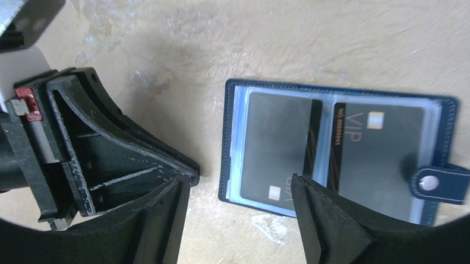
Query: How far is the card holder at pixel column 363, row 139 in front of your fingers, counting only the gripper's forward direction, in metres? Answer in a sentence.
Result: The card holder at pixel column 363, row 139 lies ahead of the gripper tips, along the gripper axis, by 0.035 m.
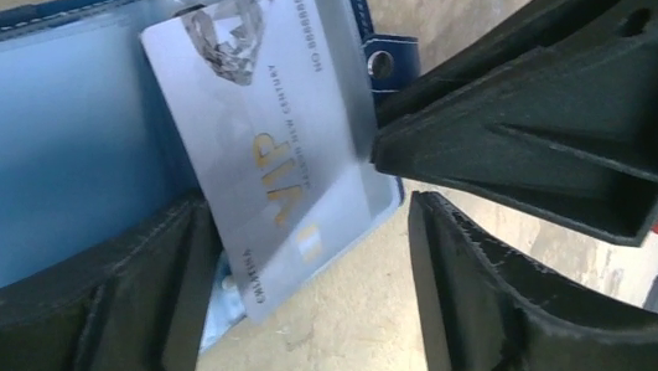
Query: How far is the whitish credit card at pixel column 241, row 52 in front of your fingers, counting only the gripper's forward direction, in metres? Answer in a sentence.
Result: The whitish credit card at pixel column 241, row 52 lies ahead of the gripper tips, along the gripper axis, by 0.031 m.
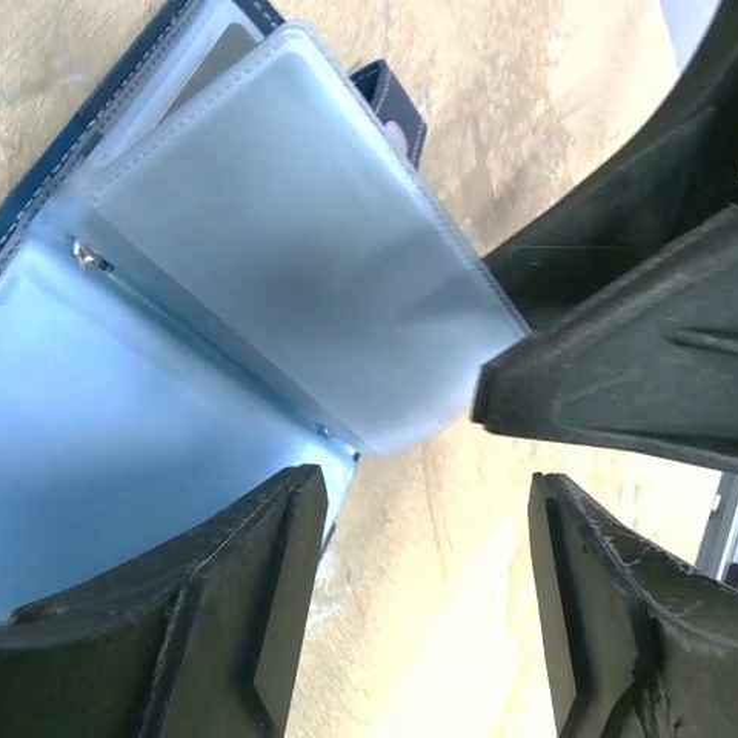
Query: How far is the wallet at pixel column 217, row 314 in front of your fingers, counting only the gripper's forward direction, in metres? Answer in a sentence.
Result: The wallet at pixel column 217, row 314 lies ahead of the gripper tips, along the gripper axis, by 0.022 m.
